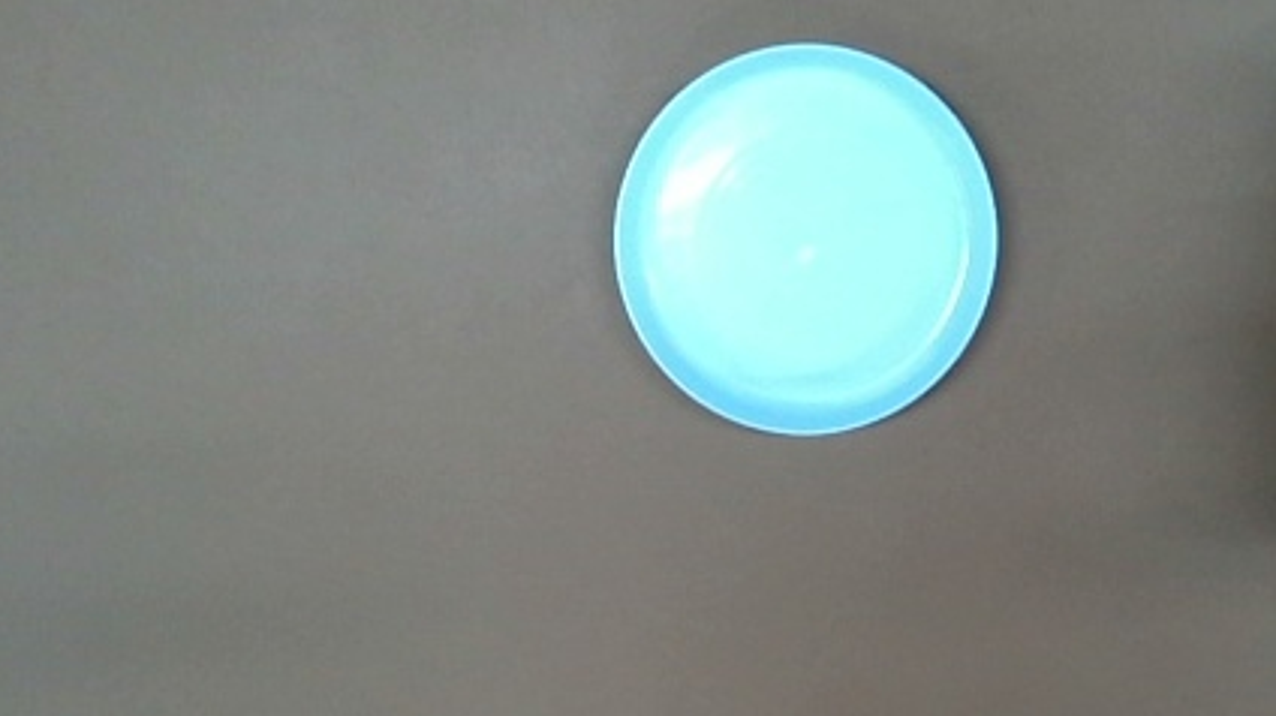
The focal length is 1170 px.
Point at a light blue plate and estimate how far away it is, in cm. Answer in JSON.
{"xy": [805, 212], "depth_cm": 57.5}
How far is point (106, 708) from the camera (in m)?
0.677
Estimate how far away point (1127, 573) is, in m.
0.605
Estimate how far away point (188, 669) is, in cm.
66.7
